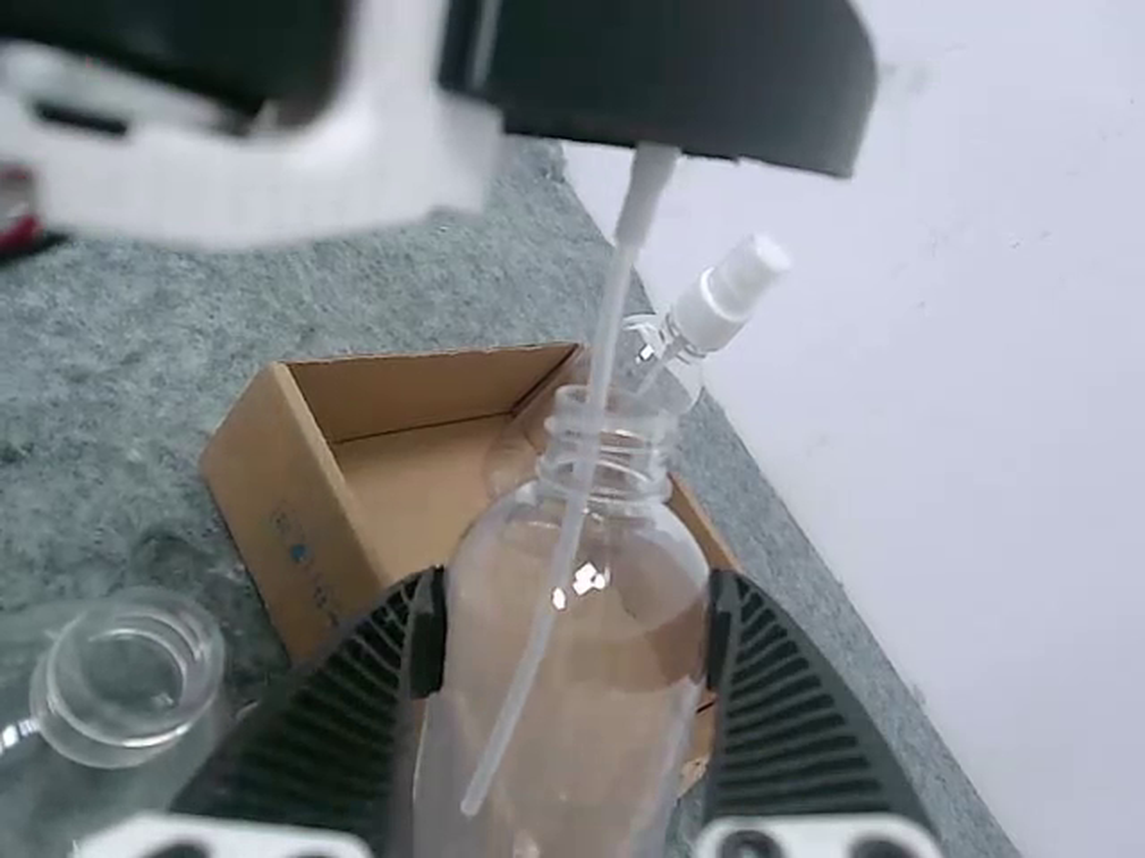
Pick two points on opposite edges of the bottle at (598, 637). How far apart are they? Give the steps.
Real size ≈ 4.1 cm
Edge pixels: (448, 613), (703, 654)
Size in pixels = √((703 - 448)² + (654 - 613)²) = 258 px
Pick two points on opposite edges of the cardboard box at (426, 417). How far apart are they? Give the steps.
Real size ≈ 12.1 cm
Edge pixels: (238, 546), (529, 347)
Size in pixels = √((529 - 238)² + (546 - 347)²) = 353 px
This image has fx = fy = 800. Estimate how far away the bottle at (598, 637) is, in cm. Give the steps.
Depth = focal length × real size / size in pixels = 800 × 4.1 / 258 = 12.7 cm
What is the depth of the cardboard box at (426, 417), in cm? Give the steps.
Depth = focal length × real size / size in pixels = 800 × 12.1 / 353 = 27.4 cm
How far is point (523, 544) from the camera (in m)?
0.128
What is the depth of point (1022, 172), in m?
0.379
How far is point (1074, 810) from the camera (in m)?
0.390
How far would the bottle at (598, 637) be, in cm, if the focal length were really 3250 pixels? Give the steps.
Depth = focal length × real size / size in pixels = 3250 × 4.1 / 258 = 51.6 cm
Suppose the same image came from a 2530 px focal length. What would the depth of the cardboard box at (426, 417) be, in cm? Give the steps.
Depth = focal length × real size / size in pixels = 2530 × 12.1 / 353 = 86.7 cm
